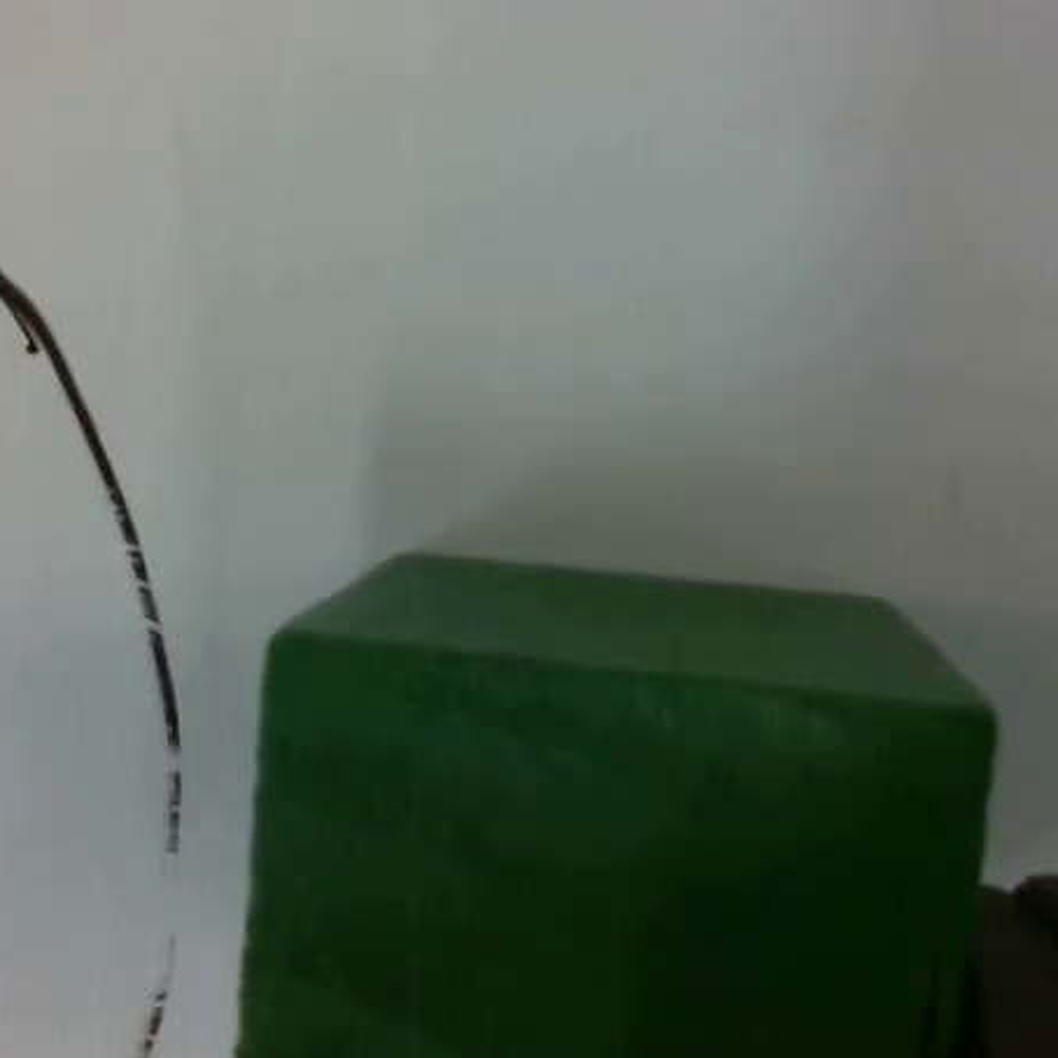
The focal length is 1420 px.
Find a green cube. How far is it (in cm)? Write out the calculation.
Pixel: (618, 844)
Opposite edges: (258, 831), (974, 885)
Size in the image = sqrt((974 - 258)**2 + (885 - 831)**2) = 718 px
Actual size ~ 4.8 cm
Distance = focal length * actual size / size in the image = 1420 * 4.8 / 718 = 9.5 cm
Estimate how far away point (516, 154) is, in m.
0.14
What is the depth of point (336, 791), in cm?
9.9
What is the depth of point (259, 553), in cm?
15.2
